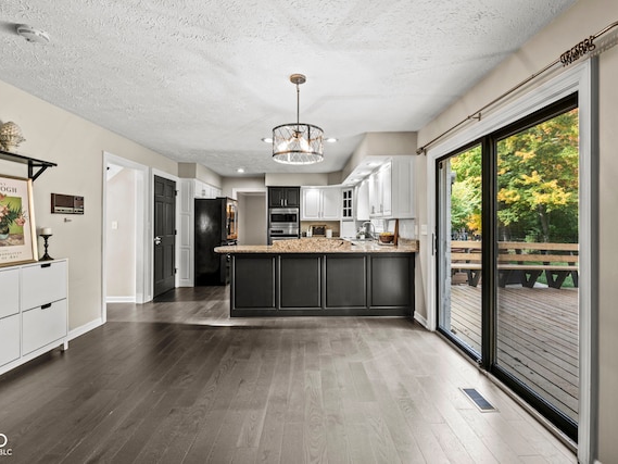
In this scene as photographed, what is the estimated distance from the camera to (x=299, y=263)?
4.92 m

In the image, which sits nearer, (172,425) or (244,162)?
(172,425)

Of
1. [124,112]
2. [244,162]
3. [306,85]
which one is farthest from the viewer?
[244,162]

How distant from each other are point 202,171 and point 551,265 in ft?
21.6

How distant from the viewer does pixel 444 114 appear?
3898 mm

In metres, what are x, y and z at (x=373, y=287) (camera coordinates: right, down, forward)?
(0.87, 0.75, 4.92)

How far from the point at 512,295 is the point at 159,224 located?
5350mm

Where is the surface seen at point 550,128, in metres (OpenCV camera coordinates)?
(1.59, -0.68, 2.39)

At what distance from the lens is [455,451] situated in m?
2.00

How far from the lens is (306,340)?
392 centimetres

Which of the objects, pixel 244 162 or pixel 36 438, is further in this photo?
pixel 244 162

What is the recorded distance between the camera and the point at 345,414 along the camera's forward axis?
7.80 ft

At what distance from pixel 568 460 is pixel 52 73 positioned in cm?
443

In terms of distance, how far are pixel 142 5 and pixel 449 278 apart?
383 cm

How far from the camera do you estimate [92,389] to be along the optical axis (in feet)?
9.00

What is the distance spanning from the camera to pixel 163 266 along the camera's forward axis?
6473 mm

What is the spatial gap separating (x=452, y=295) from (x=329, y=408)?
288 centimetres

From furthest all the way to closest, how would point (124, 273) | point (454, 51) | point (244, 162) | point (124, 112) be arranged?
point (244, 162) > point (124, 273) > point (124, 112) > point (454, 51)

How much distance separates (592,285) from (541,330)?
2.87 feet

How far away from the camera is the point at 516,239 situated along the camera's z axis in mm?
2738

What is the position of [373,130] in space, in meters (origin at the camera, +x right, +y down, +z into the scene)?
(0.84, -1.33, 4.78)

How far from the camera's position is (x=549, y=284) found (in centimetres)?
243
